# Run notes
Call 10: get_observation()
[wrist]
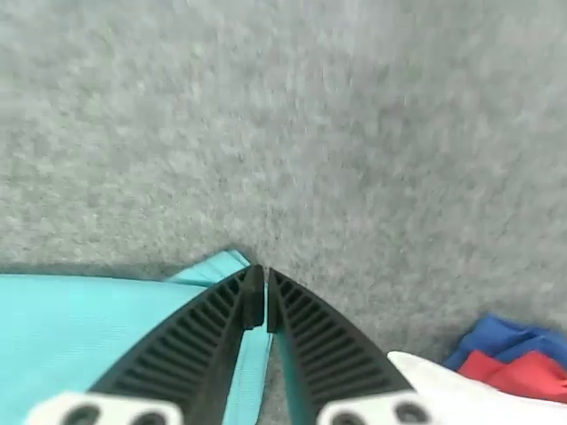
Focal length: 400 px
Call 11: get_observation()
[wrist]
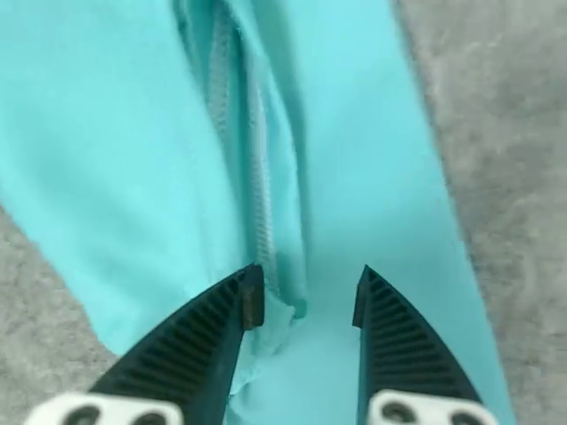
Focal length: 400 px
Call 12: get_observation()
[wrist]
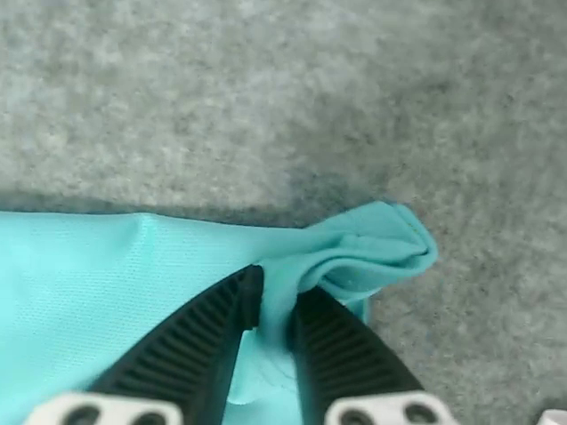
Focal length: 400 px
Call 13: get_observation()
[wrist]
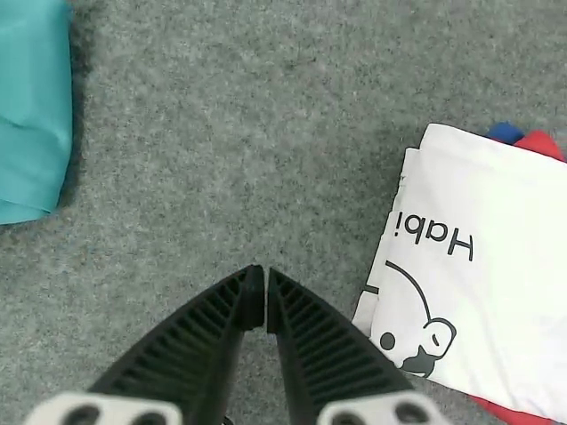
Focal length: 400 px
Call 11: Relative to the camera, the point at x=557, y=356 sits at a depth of 7 inches.
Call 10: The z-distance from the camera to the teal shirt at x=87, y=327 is 9 inches.
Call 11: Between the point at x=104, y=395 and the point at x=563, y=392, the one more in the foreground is the point at x=104, y=395.
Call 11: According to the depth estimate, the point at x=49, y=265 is 6 inches from the camera.
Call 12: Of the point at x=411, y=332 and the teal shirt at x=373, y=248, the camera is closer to the teal shirt at x=373, y=248.
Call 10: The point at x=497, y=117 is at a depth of 10 inches.
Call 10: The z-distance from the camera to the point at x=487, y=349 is 9 inches.
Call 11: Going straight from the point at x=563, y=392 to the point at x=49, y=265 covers 9 inches.
